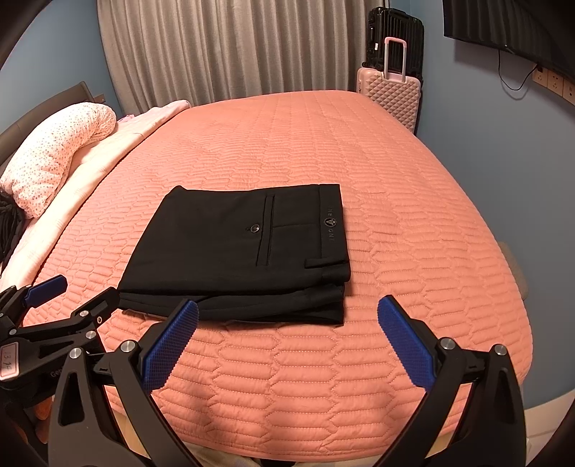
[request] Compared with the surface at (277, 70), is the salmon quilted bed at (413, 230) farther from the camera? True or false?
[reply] false
